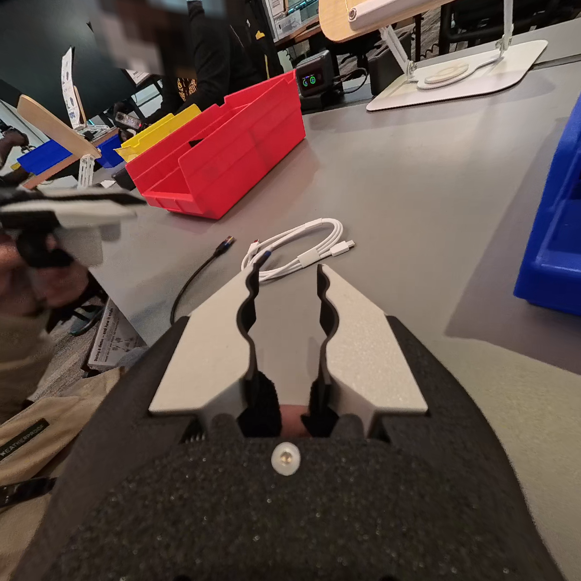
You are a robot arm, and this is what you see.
Compared to the spot at pixel [522, 420], how much farther from the lens is the spot at pixel [33, 141] (centimetres)? Number only.

334.1

Say whether the spot at pixel [174, 267] sits closer to the lens than the spot at pixel [91, 107] does.

Yes

Tell me the distance between the spot at pixel [345, 202] and the spot at pixel [306, 278]. Use centimetres. Number only.

12.4

How much more distant from the viewpoint is the spot at pixel [345, 202] than the spot at pixel [306, 278] (centimetres)? Number only.

5.8

Give me the direct distance from the spot at pixel [522, 420] to the spot at pixel [33, 141]. Use centimetres. Number only.

548.8

how far away is the spot at pixel [494, 159] from the camera in this shot
Use centimetres. Number only.

25.1

